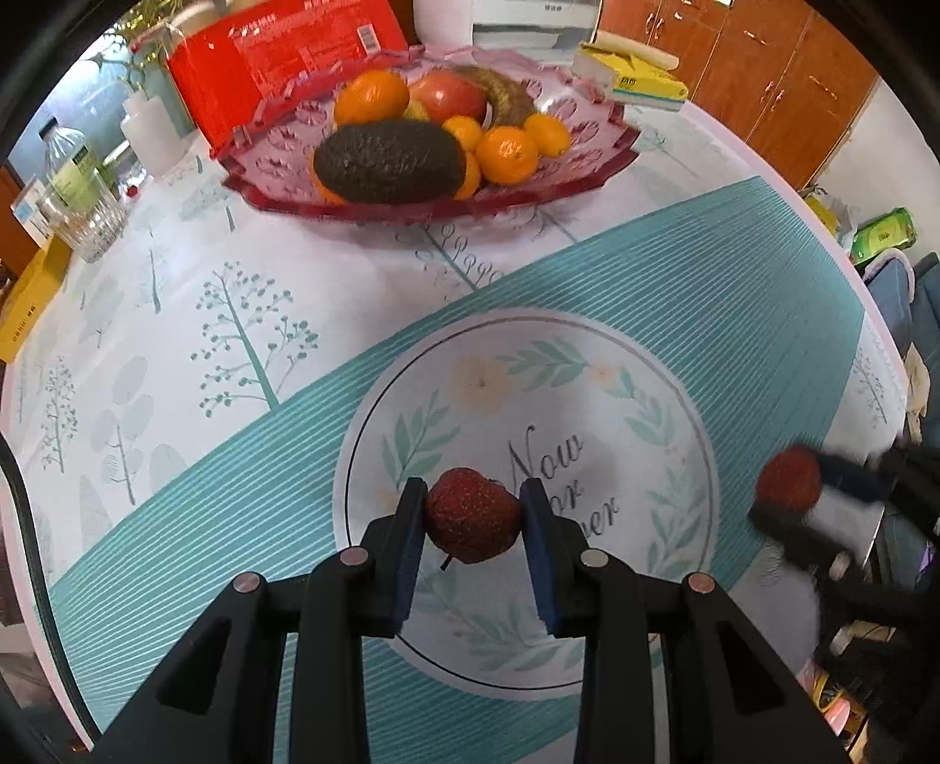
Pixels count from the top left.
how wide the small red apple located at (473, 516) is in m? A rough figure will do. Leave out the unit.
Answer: 0.03
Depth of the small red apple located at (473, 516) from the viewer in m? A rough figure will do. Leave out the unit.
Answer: 0.10
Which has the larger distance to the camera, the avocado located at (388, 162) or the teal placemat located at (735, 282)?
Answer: teal placemat
